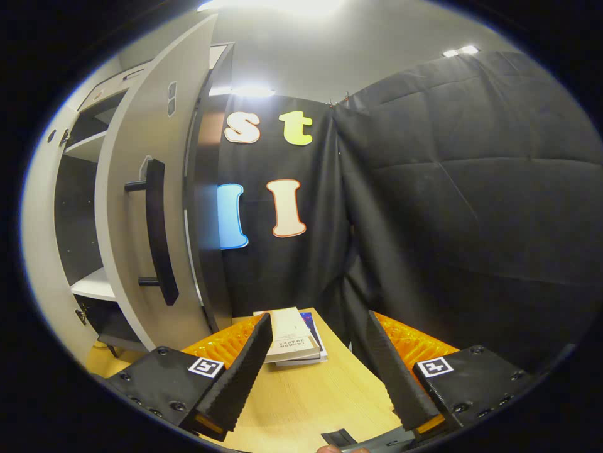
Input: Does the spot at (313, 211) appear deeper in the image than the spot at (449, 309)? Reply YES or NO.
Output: YES
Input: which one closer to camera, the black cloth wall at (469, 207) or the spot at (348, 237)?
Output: The black cloth wall at (469, 207).
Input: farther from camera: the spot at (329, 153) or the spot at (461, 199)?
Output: It would be the spot at (329, 153).
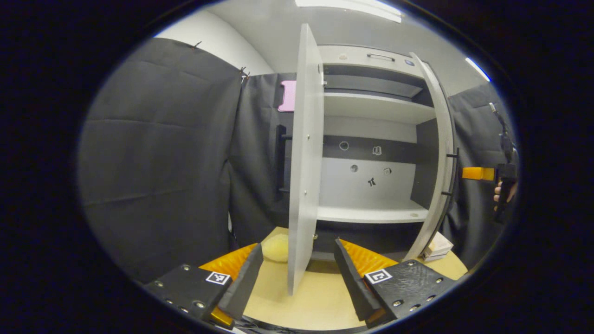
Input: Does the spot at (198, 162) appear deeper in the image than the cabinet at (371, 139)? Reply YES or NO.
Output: YES
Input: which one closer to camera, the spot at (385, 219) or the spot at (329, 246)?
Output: The spot at (385, 219).
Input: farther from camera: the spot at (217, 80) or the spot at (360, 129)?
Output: It would be the spot at (217, 80).
